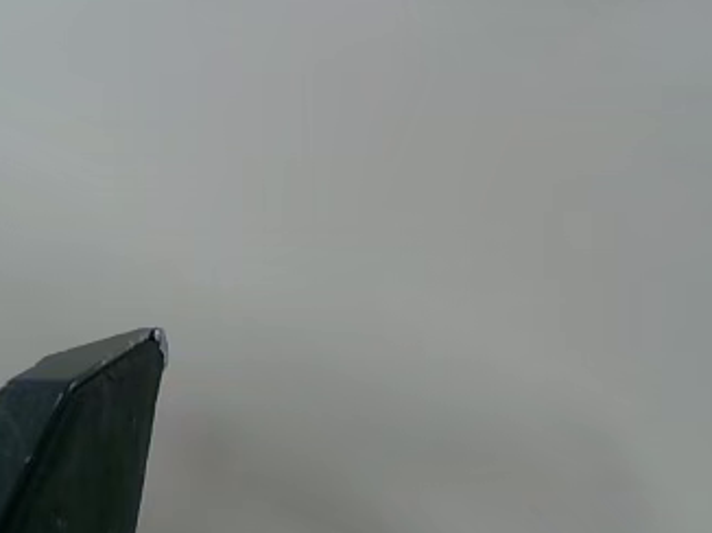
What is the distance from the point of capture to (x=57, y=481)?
0.226 ft

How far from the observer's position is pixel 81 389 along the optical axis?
77 mm

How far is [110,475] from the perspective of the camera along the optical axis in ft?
0.268

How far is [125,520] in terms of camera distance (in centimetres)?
8.5
